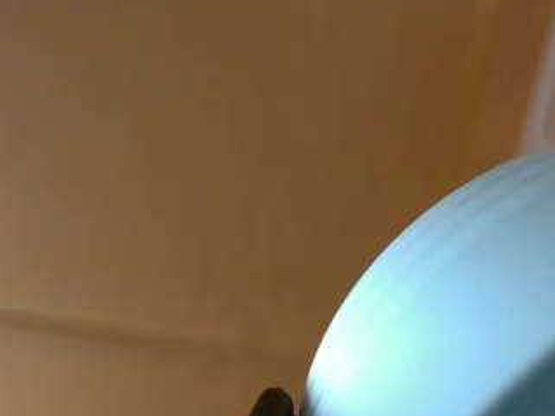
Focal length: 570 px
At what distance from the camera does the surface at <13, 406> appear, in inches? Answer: 21.3 in, roughly.
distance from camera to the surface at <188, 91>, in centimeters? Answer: 52.6 cm or so.
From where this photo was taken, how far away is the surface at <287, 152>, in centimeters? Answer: 55.0 cm, roughly.
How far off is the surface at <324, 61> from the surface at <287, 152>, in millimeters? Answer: About 93 mm.
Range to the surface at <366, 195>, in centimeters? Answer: Depth: 56.6 cm.
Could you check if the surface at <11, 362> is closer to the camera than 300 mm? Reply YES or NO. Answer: NO
